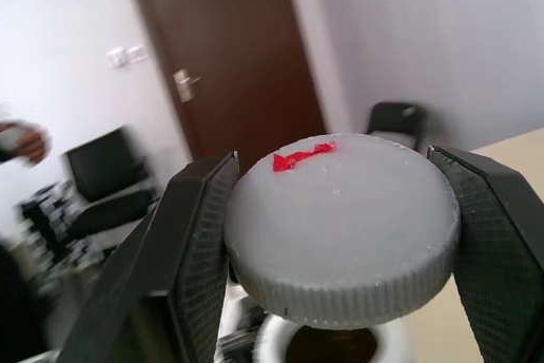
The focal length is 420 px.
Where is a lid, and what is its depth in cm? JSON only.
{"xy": [341, 237], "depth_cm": 7.8}
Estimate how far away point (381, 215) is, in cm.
8.2
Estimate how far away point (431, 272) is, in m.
0.074
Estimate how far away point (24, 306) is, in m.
0.925
